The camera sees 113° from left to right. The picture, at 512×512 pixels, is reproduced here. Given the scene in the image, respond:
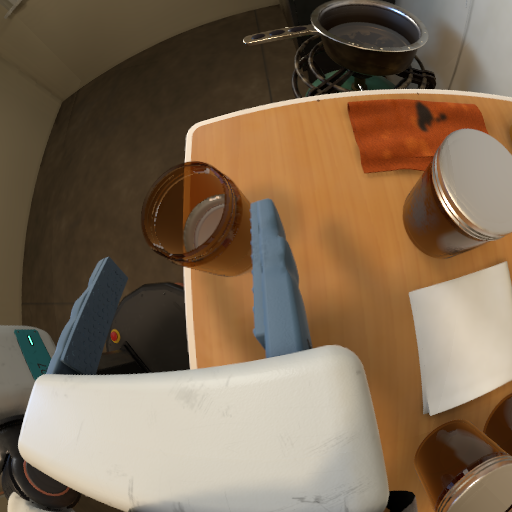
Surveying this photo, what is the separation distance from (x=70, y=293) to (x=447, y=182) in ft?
5.196

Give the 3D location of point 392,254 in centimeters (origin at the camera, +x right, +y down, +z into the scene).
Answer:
(11.2, -0.1, 19.2)

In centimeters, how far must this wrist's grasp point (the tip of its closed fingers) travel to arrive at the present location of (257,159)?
12.7

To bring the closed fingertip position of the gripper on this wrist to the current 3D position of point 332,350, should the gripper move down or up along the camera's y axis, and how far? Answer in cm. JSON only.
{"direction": "down", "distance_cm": 3.9}

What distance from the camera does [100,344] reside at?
120mm

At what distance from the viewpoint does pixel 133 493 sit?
0.037 metres

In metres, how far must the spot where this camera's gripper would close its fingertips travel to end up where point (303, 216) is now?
0.092

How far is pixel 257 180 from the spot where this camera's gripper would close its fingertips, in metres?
0.111

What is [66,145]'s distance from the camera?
4.832 ft

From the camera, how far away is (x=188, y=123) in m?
1.143

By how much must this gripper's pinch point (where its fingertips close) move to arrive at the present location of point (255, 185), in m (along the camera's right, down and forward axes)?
(-0.001, -0.046, 0.098)

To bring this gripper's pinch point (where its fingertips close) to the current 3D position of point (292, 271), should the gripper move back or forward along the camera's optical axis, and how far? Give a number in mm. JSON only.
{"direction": "back", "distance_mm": 42}

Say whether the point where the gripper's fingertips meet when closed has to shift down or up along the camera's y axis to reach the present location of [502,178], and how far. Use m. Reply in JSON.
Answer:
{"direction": "up", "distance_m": 0.026}

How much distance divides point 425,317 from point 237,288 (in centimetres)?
16.2

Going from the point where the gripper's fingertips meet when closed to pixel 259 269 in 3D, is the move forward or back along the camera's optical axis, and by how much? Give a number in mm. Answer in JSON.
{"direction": "back", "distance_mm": 44}

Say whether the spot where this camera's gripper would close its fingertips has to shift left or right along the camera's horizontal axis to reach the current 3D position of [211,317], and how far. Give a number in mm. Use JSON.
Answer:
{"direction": "left", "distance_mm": 40}

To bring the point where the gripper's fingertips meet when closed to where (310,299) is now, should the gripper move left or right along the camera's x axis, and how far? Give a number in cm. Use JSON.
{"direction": "right", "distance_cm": 4.4}

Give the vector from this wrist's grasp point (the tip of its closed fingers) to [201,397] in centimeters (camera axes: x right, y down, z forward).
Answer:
(-1.3, 5.1, -8.3)

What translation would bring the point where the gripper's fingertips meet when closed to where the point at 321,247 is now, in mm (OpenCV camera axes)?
(54, 12, 74)
